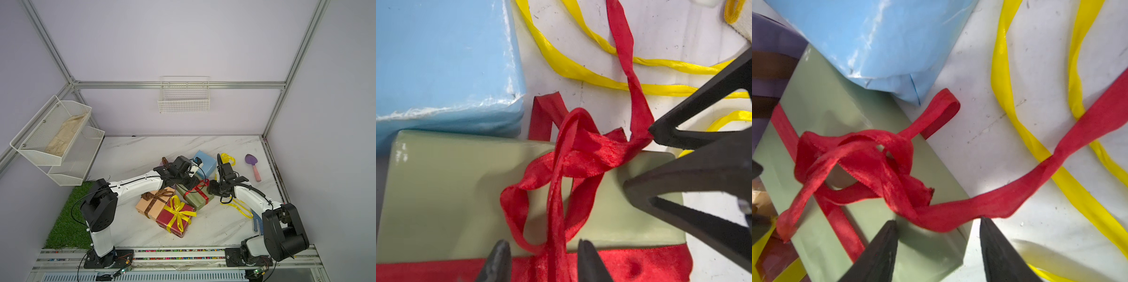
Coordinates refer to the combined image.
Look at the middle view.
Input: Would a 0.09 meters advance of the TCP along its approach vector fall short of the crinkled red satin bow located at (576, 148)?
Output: no
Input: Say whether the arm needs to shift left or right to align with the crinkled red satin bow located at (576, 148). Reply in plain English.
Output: Going by the photo, right.
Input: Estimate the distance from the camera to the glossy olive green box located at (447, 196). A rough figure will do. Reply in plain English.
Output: That's 0.13 meters.
